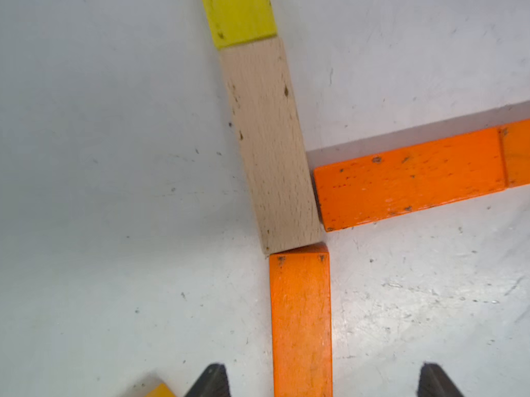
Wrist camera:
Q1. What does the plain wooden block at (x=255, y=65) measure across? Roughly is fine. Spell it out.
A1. three centimetres

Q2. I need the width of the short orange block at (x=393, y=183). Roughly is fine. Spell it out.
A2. three centimetres

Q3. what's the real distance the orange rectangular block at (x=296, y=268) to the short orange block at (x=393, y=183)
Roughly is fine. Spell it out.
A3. six centimetres

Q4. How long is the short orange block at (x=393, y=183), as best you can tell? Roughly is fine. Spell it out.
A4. nine centimetres

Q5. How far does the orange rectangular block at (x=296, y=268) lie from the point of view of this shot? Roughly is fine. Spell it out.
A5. sixteen centimetres

